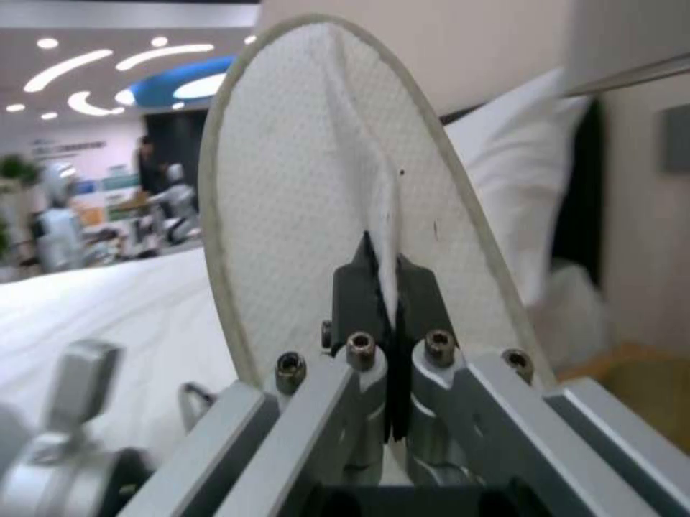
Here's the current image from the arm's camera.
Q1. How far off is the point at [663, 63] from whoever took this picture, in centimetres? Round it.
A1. It's 31 centimetres away.

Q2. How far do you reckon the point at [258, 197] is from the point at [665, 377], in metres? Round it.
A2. Around 0.64 metres.

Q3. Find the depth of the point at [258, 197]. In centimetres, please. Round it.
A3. 16 centimetres from the camera.

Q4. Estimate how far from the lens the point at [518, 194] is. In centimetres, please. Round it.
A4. It's about 71 centimetres away.

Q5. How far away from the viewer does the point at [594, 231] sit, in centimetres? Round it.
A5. It's about 76 centimetres away.

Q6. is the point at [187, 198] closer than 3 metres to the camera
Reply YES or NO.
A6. NO

